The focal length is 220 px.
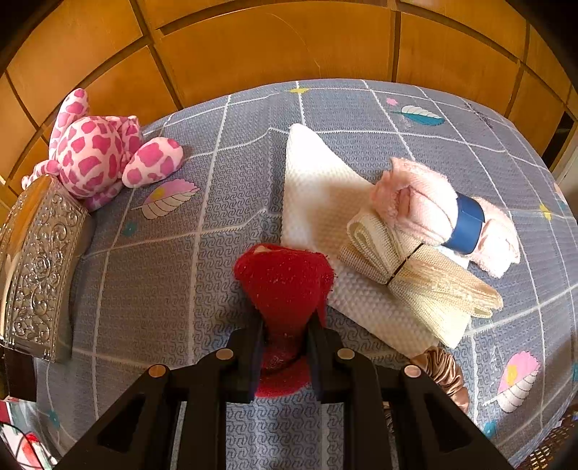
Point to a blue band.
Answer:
(466, 224)

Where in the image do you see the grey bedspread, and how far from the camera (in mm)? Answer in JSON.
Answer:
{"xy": [163, 289], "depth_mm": 151}

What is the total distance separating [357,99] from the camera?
0.764 ft

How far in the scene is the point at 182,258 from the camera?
0.160m

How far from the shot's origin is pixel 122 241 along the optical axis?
7.06 inches

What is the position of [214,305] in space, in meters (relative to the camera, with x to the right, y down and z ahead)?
(-0.046, 0.035, 0.140)

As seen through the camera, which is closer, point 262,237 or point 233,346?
point 233,346

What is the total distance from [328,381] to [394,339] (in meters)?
0.070

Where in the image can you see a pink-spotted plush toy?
[98,152]

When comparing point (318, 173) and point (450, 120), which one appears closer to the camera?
point (318, 173)

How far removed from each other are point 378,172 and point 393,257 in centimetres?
9.8

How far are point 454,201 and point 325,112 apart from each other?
19.1cm

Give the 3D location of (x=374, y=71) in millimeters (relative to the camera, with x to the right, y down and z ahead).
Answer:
(159, -322, 272)

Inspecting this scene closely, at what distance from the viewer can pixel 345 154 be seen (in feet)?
0.620

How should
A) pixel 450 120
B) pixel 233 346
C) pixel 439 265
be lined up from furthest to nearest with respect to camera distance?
pixel 450 120 → pixel 439 265 → pixel 233 346

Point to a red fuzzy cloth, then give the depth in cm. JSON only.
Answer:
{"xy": [284, 278], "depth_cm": 10.4}

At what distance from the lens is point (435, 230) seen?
0.337ft

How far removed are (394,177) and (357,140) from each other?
11.4 centimetres

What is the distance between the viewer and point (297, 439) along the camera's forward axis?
94mm

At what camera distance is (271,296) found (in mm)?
101

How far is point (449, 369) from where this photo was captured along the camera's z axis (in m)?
0.083

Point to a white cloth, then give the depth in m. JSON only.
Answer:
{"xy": [318, 203], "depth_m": 0.148}

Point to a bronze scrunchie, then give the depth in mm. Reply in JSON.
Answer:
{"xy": [444, 376], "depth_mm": 82}
